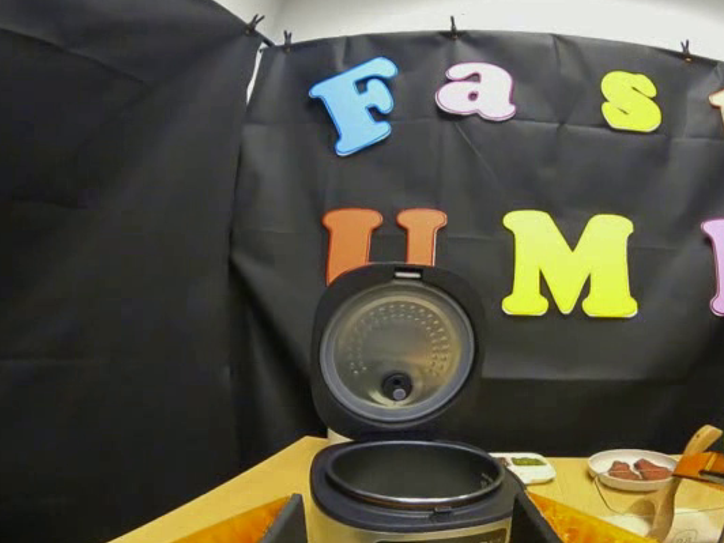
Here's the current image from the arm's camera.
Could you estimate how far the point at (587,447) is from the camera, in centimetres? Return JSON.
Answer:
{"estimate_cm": 92.9}
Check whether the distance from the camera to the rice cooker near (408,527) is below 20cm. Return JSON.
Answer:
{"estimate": false}
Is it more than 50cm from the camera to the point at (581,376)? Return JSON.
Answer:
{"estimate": true}
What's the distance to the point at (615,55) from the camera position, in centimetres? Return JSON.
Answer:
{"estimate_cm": 107.2}
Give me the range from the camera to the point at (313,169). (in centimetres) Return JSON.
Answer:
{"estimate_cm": 125.3}
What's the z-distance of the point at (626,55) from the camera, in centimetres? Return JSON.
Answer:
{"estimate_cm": 106.2}
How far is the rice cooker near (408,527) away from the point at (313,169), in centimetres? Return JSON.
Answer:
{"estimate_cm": 111.8}
